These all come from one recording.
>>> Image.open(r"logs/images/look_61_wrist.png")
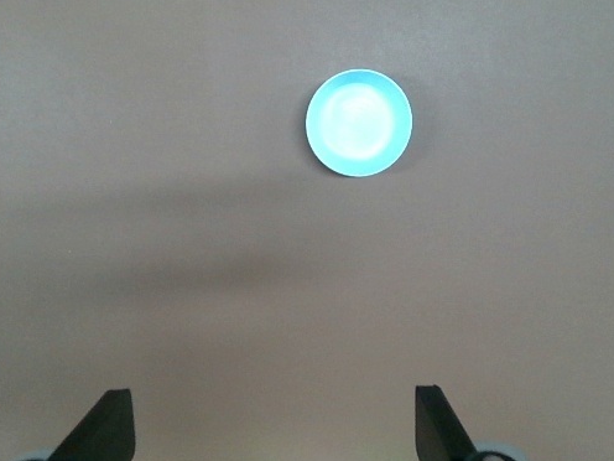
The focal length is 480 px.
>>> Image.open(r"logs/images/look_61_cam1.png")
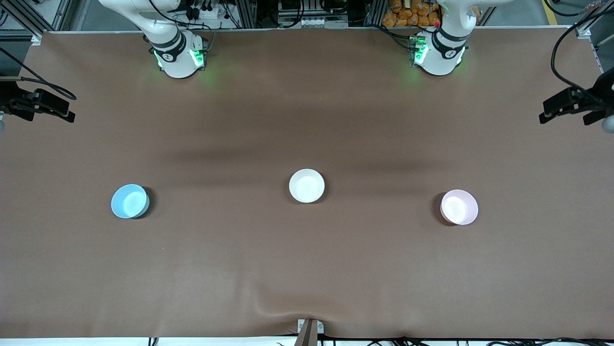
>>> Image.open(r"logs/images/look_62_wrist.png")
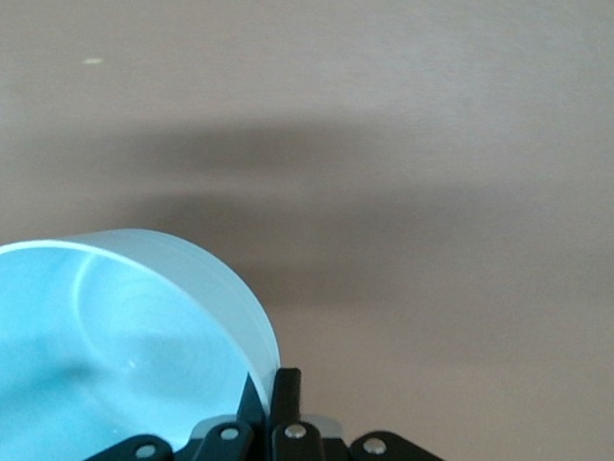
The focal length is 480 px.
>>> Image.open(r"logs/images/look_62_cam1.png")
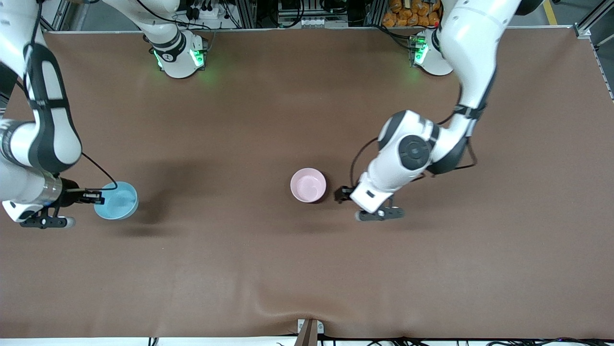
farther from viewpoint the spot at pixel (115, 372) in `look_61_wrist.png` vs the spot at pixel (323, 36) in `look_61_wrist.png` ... The spot at pixel (115, 372) in `look_61_wrist.png`.
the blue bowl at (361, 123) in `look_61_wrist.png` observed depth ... 58.1 centimeters.
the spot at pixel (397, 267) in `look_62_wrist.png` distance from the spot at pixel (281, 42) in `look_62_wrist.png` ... 16.0 centimeters.
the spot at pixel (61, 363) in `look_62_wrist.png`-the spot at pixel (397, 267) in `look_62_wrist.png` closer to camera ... The spot at pixel (61, 363) in `look_62_wrist.png`.
